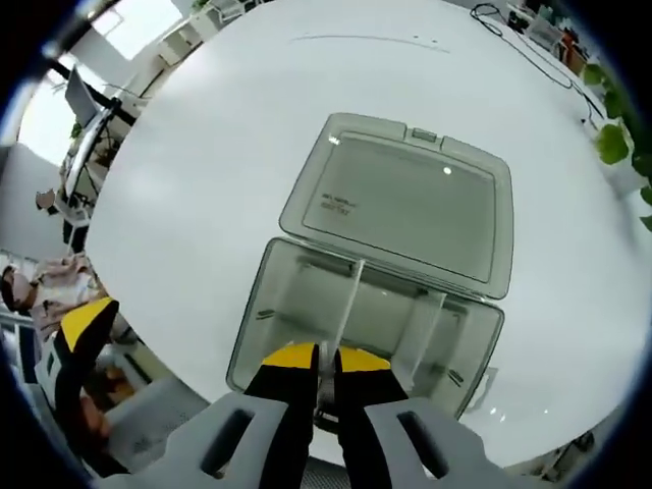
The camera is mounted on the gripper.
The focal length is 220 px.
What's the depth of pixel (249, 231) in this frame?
18.9 centimetres from the camera.
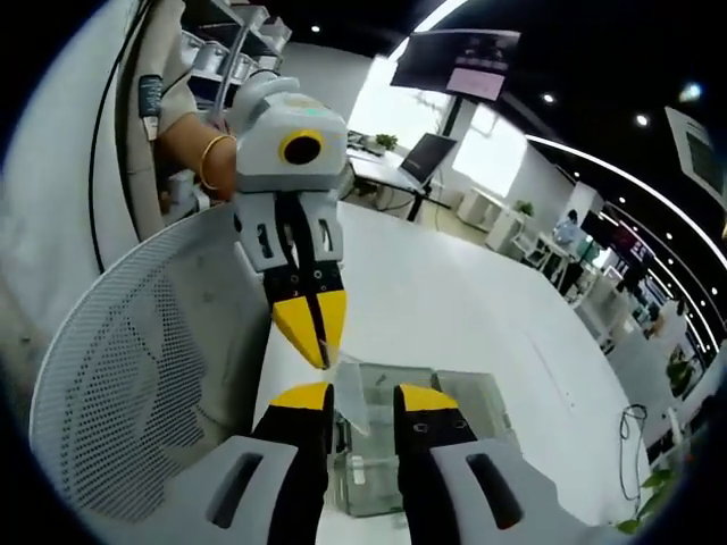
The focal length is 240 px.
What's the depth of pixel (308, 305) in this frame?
15.3 centimetres from the camera.
